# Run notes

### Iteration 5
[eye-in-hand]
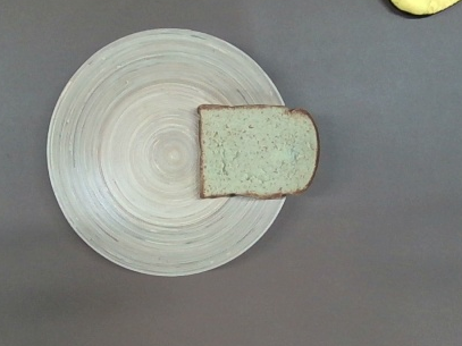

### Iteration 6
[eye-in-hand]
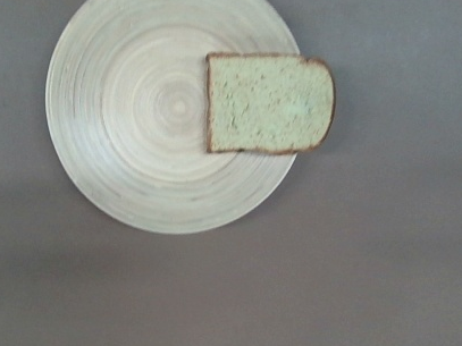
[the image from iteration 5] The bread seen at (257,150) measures 14 cm across.
